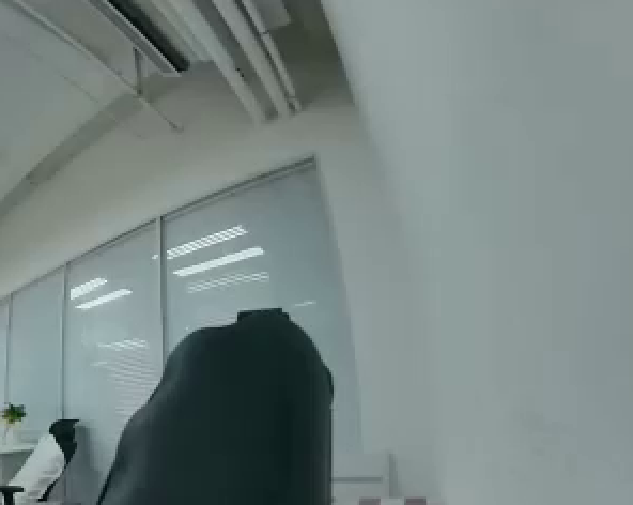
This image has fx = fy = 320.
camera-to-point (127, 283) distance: 1.99 metres
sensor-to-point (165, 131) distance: 2.41 metres
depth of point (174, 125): 2.29 metres
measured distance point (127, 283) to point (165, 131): 1.26 metres
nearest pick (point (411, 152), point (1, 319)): point (411, 152)
